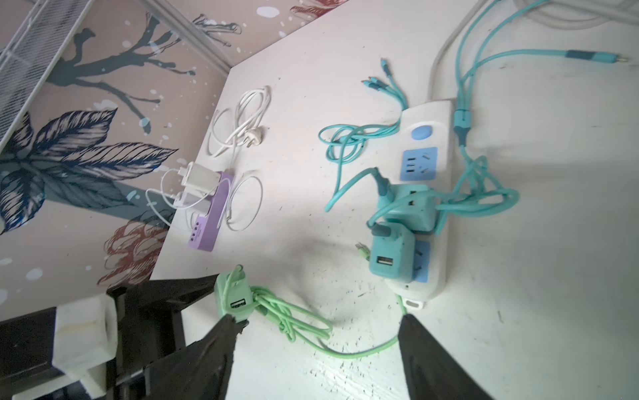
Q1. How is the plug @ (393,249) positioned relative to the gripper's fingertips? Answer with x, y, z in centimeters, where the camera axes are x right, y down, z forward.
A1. (5.9, -1.3, 7.8)

